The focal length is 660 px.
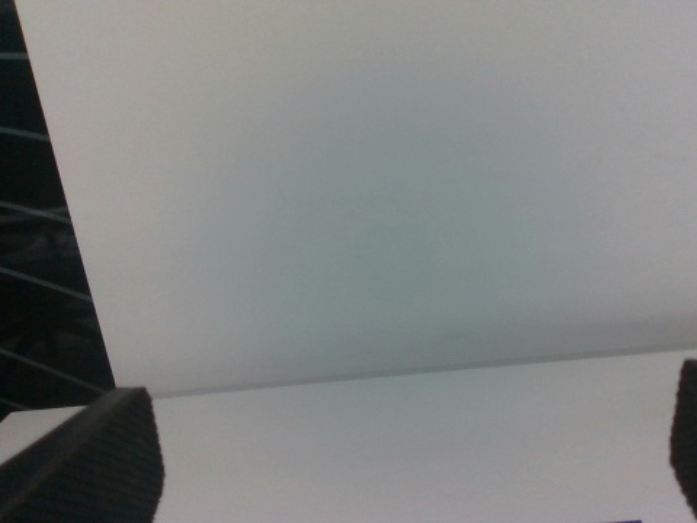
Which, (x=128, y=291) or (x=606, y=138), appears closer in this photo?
(x=606, y=138)

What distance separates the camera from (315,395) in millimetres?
605

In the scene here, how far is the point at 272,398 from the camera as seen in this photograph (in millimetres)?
613

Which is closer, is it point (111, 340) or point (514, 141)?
point (514, 141)

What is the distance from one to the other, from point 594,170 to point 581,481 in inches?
11.45

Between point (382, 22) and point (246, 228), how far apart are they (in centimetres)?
22.2

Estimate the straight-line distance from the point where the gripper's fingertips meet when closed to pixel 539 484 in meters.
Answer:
0.37

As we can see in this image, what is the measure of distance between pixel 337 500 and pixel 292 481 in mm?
44

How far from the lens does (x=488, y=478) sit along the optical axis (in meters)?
0.46

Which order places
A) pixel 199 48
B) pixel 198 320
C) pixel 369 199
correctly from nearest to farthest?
pixel 199 48
pixel 369 199
pixel 198 320

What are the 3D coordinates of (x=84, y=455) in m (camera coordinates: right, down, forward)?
(-0.038, 0.028, 0.098)

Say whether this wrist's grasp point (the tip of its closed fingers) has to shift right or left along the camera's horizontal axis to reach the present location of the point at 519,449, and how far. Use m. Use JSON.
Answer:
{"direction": "right", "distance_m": 0.116}

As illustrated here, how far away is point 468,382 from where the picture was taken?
0.59 m

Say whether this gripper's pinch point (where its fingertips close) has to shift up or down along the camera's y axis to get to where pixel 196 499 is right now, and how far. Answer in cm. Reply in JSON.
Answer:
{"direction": "down", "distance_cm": 14.4}

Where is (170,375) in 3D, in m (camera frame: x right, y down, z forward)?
(-0.177, 0.114, 0.674)

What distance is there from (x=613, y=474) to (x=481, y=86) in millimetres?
337

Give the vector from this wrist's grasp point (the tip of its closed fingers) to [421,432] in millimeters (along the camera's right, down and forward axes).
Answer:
(47, 109, 409)

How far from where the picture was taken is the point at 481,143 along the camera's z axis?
0.59m

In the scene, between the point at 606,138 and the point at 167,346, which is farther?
the point at 167,346

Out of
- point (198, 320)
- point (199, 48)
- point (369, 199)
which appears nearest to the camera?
point (199, 48)

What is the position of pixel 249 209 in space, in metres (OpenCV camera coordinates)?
(-0.092, -0.048, 0.619)

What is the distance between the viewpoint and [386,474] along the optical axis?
0.48 meters

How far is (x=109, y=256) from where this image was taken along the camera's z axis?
636 millimetres

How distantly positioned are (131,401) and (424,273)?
53.5 centimetres

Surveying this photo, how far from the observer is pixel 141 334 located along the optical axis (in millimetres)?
661

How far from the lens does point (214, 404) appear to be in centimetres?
61.7

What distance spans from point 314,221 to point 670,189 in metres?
0.34
